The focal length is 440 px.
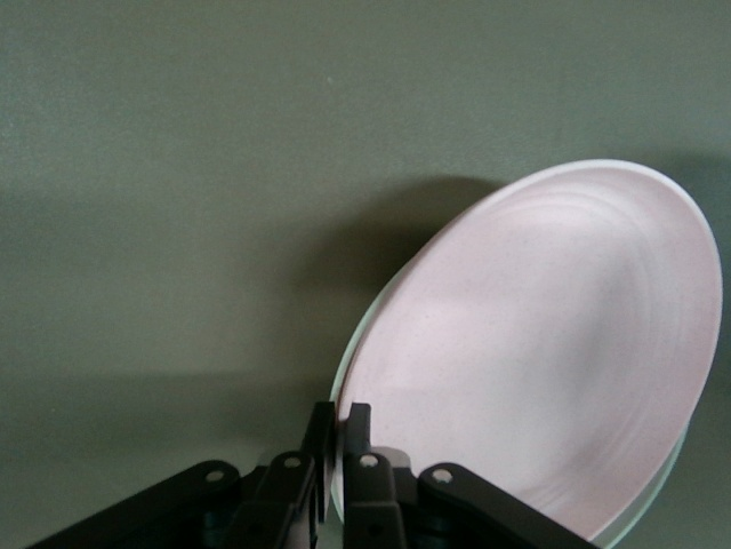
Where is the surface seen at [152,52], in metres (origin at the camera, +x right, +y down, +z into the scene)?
(-0.080, -0.083, 0.161)

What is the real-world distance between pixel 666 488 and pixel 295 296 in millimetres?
254

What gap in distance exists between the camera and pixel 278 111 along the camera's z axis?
6.94 inches

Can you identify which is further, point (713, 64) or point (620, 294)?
point (713, 64)

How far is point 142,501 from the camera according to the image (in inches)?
3.97

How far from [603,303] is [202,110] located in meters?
0.186

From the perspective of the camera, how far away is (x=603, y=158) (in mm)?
221

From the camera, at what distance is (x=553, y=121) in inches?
8.26

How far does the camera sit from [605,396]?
209 millimetres

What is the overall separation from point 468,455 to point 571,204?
0.117 m

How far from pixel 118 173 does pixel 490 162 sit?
0.513 feet

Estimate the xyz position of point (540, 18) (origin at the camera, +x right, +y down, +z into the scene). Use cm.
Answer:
(7.8, -11.8, 19.9)

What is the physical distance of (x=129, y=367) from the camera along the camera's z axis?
178 millimetres

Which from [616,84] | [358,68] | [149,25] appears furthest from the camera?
[616,84]

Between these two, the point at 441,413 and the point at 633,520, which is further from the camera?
the point at 633,520

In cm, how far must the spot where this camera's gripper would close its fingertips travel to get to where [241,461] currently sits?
6.1

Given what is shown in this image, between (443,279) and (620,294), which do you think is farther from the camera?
(620,294)

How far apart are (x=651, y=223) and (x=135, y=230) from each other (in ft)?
0.662

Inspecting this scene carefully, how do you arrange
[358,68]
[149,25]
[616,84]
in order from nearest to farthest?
[149,25] → [358,68] → [616,84]

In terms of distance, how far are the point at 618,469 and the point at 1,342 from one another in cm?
26.9

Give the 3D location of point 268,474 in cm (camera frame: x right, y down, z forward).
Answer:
(-2.6, 5.0, 11.3)

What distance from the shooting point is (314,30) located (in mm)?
175

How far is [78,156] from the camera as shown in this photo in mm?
161

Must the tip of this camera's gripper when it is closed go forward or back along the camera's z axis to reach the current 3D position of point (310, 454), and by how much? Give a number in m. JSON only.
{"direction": "back", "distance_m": 0.041}

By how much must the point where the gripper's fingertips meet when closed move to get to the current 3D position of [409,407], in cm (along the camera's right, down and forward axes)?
(2.7, -0.9, 1.8)

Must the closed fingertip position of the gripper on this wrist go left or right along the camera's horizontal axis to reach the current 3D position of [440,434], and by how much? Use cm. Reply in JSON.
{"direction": "right", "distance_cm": 4.1}

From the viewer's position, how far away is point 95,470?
18.2cm
